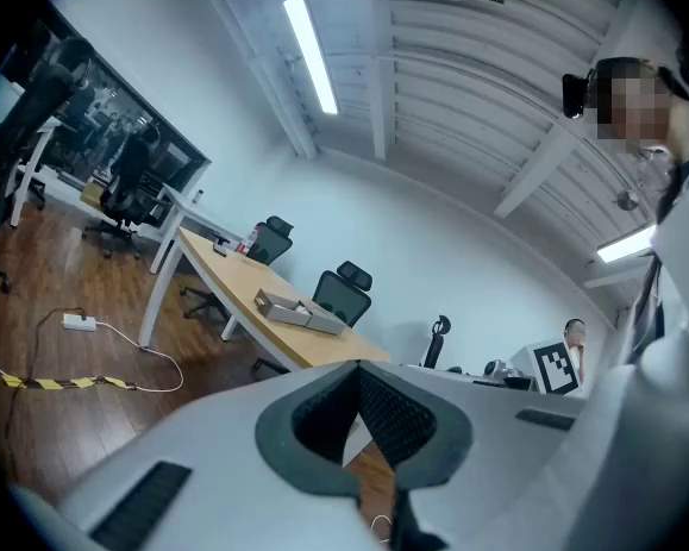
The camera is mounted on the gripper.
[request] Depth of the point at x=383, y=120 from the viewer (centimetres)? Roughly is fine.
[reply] 161
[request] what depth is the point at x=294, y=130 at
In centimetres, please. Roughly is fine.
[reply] 211
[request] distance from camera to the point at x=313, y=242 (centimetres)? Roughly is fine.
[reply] 228
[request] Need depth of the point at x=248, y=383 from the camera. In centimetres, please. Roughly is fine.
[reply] 111
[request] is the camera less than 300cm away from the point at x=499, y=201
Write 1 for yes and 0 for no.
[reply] 1
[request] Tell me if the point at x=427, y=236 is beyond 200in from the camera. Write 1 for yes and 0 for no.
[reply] 0
